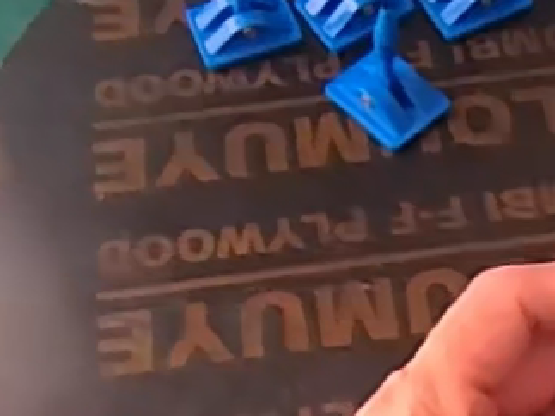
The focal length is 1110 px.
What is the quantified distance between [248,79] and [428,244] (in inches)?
4.46

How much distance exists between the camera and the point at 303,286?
1.433 feet

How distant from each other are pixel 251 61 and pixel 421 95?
3.09 inches

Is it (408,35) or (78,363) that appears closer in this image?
(78,363)

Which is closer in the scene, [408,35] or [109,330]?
[109,330]

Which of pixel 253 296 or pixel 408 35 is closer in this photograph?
pixel 253 296

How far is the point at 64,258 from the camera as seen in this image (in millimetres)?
451

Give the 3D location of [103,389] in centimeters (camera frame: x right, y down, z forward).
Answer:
(-6.5, 6.8, 42.4)

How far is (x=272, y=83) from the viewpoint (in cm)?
49.0

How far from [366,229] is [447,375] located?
158 millimetres

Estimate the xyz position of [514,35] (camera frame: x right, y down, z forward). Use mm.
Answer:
(106, -78, 494)

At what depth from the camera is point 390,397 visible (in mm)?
298

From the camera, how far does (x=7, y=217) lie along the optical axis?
1.522 ft

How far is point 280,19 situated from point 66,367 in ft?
0.592

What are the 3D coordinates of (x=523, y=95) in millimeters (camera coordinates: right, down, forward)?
(106, -49, 474)

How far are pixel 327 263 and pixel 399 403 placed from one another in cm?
15.0

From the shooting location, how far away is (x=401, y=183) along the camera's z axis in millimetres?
457

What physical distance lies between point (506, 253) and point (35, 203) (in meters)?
0.193

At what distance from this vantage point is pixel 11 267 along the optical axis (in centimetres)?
45.0

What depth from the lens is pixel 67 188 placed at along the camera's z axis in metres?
0.471

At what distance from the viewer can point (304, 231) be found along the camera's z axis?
450 millimetres
